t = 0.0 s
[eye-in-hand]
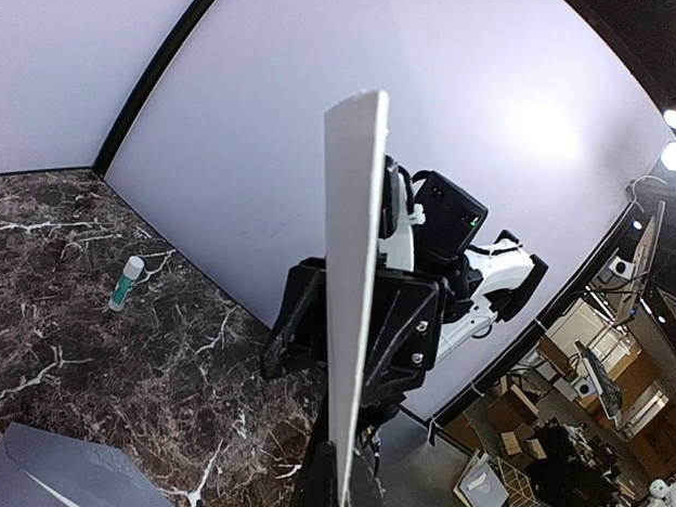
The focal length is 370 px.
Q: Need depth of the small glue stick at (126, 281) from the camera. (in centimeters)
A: approximately 45.2 cm
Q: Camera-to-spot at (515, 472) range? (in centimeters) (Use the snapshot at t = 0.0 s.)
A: approximately 244.3 cm
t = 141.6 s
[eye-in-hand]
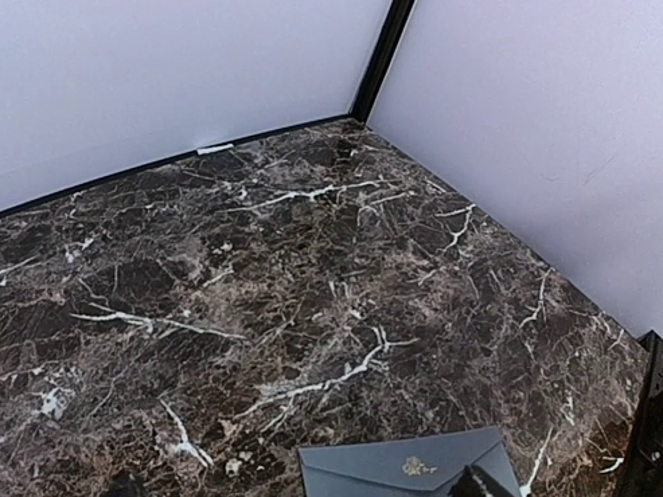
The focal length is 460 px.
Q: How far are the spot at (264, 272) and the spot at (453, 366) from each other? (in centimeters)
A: approximately 23.7 cm
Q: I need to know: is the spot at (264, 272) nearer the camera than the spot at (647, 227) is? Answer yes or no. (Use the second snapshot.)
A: yes
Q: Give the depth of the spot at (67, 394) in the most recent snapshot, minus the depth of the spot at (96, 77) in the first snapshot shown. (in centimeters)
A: -24.9 cm
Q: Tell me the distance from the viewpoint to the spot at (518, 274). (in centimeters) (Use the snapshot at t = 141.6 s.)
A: approximately 67.3 cm
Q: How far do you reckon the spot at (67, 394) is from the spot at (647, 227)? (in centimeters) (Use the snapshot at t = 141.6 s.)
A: approximately 84.0 cm
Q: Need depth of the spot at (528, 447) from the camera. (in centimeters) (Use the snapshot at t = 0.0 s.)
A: approximately 283.9 cm
